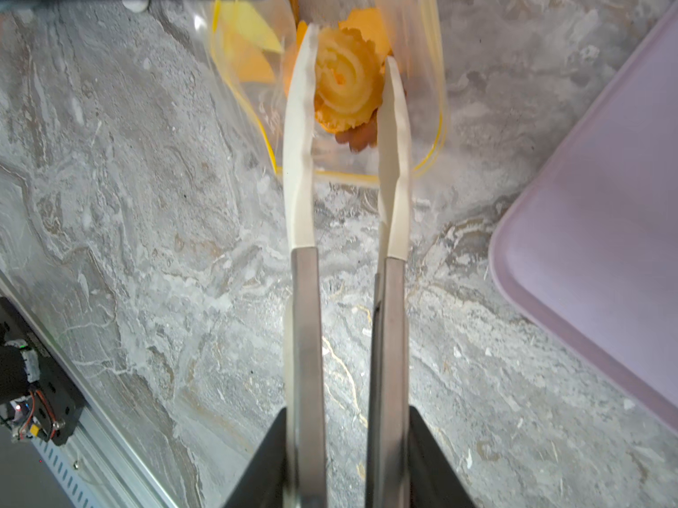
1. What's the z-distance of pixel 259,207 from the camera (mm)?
259 mm
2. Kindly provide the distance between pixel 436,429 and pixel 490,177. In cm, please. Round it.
17 cm
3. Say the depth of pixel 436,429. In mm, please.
209 mm
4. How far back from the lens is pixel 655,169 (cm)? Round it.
16 cm
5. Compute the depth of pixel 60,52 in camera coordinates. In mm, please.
356 mm
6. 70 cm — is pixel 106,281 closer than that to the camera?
yep
